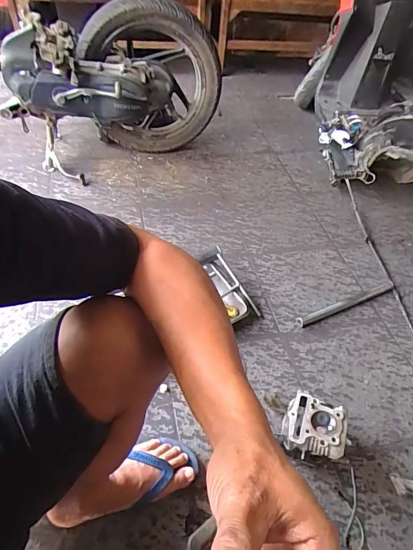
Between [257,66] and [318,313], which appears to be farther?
[257,66]

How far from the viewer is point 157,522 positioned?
24.50 inches

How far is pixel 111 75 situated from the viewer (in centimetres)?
110.1

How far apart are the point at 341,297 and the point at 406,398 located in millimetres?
302

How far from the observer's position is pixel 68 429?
0.36 meters

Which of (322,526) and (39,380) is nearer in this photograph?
(322,526)

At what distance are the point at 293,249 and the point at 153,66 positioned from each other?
75.6 centimetres

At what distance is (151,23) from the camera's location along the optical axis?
1.11m

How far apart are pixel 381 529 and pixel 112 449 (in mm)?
545

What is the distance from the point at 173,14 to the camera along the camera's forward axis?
3.675 ft

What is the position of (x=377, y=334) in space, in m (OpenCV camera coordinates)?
(0.448, 0.157, 0.931)

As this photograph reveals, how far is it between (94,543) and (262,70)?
234.7cm

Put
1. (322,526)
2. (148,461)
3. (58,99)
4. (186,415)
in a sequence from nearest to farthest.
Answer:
1. (322,526)
2. (148,461)
3. (186,415)
4. (58,99)

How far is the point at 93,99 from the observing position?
1.10m

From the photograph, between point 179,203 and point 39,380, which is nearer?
point 39,380

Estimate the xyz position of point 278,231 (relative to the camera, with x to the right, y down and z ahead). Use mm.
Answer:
(234, -139, 1180)

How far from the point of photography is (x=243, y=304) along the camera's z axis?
35.85 inches

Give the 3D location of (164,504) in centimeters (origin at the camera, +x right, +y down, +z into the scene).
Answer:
(-7.4, 41.5, 64.1)

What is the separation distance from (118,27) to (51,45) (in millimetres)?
202

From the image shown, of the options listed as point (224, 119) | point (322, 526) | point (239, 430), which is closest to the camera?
point (322, 526)

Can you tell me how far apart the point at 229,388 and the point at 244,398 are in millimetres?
14

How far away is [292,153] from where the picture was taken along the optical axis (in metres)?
1.55

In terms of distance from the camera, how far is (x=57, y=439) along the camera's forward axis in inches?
14.32
